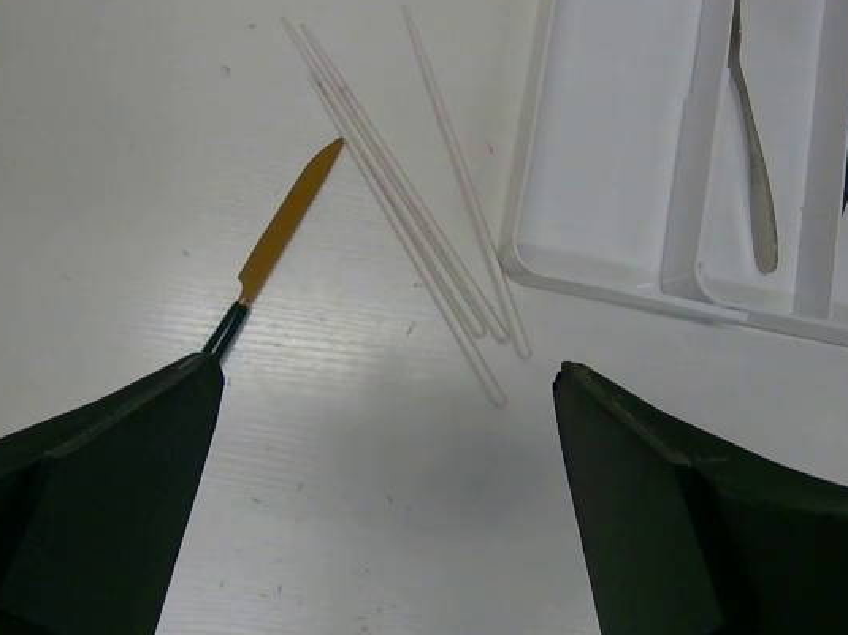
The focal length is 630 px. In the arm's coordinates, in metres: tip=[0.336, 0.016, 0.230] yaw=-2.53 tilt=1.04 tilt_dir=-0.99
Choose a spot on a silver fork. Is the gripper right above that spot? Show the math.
Silver fork: pixel (750, 138)
Spot straight below the gripper: (378, 388)
Gap right in the image ≈ 0.227 m
Gap up in the image ≈ 0.156 m
Image right, in the arm's axes = (cos(yaw), sin(yaw)) = (cos(-2.53), sin(-2.53)) = (-0.819, -0.574)
Image up, in the arm's axes = (-sin(yaw), cos(yaw)) = (0.574, -0.819)
Move = gap right × image right + gap up × image up = 0.227 × (-0.819, -0.574) + 0.156 × (0.574, -0.819) = (-0.096, -0.258) m
Goal = tip + move = (0.336, 0.016) + (-0.096, -0.258) = (0.240, -0.242) m
Length of the move = √((-0.096)² + (-0.258)²) = 0.275 m
Lined up (within 0.02 m)? 0.275 ≥ 0.02, so no
